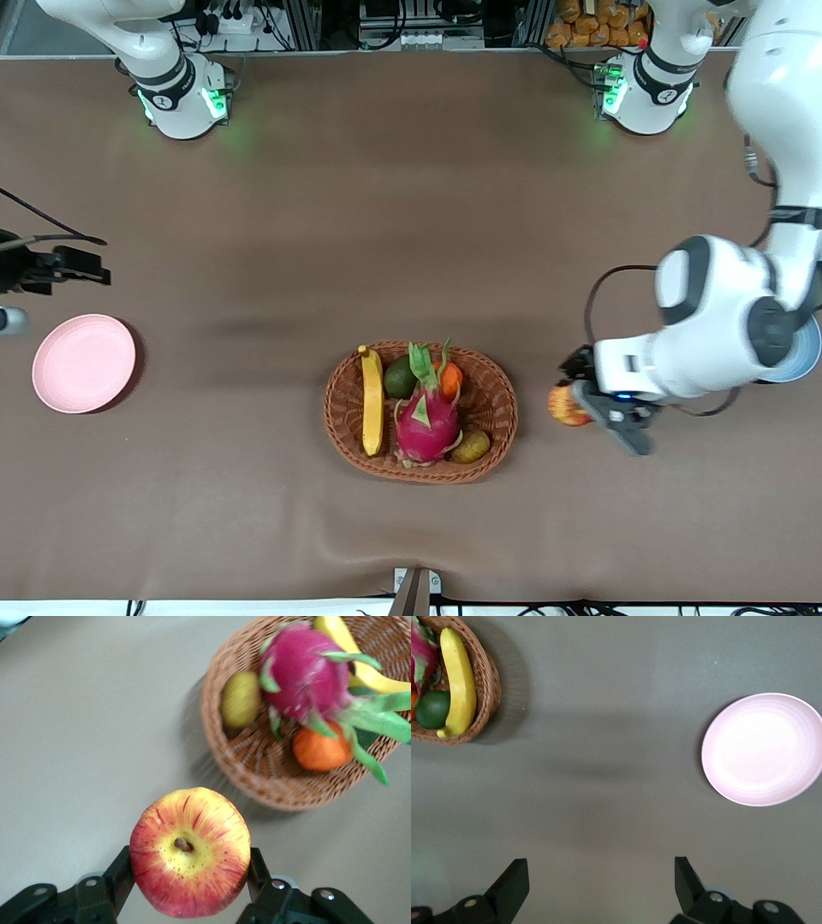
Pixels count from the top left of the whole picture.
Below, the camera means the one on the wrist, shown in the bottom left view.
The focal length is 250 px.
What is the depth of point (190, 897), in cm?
12.1
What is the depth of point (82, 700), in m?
0.319
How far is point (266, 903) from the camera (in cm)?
9.5
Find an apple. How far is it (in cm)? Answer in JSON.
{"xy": [190, 850], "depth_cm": 12.8}
